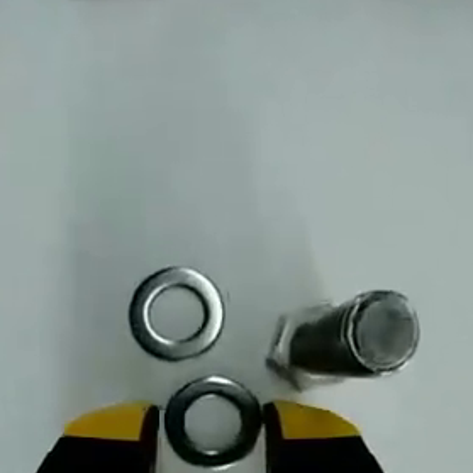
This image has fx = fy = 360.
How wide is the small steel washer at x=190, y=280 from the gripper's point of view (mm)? 36 millimeters
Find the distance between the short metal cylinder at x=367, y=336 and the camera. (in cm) 6.6 centimeters
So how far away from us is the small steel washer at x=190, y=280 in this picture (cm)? 14.0 centimeters
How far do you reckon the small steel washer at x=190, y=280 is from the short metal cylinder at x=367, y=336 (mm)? 83 millimeters
